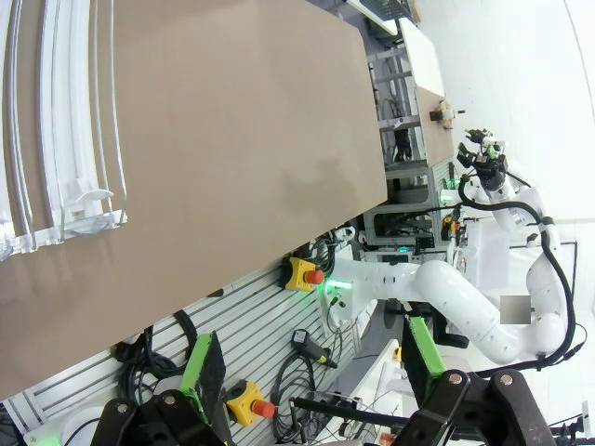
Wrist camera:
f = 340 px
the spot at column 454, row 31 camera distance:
3.40 metres.
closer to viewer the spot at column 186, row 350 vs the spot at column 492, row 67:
The spot at column 186, row 350.
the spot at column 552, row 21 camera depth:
2.61 metres.
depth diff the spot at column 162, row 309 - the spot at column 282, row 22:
-0.22 metres.
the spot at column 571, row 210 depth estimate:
3.00 metres.
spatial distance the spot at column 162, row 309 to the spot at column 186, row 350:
0.22 metres.
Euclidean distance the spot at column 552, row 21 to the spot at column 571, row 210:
2.29 metres.
